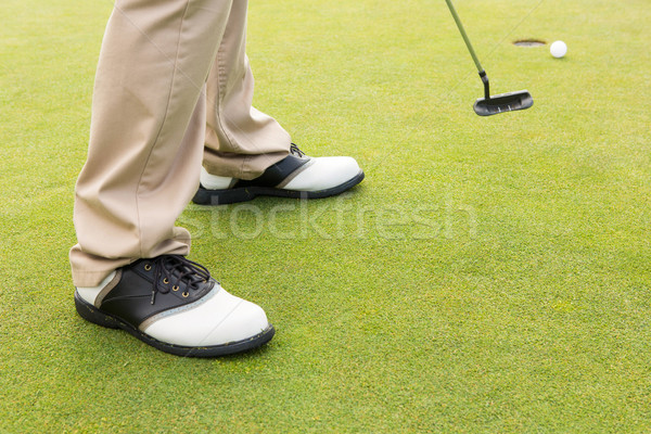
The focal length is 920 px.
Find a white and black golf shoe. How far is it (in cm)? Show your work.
Pixel: (175, 309)
Edge pixels: (77, 288), (272, 331)
Size in pixels = sqrt((272 - 77)**2 + (331 - 288)**2) = 200 px
True size ~ 28.1 cm
Distance = focal length * true size / size in pixels = 920 * 28.1 / 200 = 129.3 cm
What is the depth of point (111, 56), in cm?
122.4
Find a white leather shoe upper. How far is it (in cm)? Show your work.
Pixel: (304, 176)
Edge pixels: (201, 183), (360, 169)
Size in pixels = sqrt((360 - 201)**2 + (183 - 169)**2) = 160 px
True size ~ 29.0 cm
Distance = focal length * true size / size in pixels = 920 * 29.0 / 160 = 166.8 cm
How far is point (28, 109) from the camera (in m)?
2.143
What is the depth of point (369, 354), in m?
1.257
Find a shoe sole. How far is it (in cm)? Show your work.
Pixel: (166, 347)
Edge pixels: (77, 313), (268, 341)
Size in pixels = sqrt((268 - 77)**2 + (341 - 313)**2) = 193 px
True size ~ 26.7 cm
Distance = focal length * true size / size in pixels = 920 * 26.7 / 193 = 127.3 cm
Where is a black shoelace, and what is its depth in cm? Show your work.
Pixel: (177, 275)
Edge pixels: (154, 276), (209, 272)
Size in pixels = sqrt((209 - 154)**2 + (276 - 272)**2) = 55 px
True size ~ 7.9 cm
Distance = focal length * true size / size in pixels = 920 * 7.9 / 55 = 132.1 cm
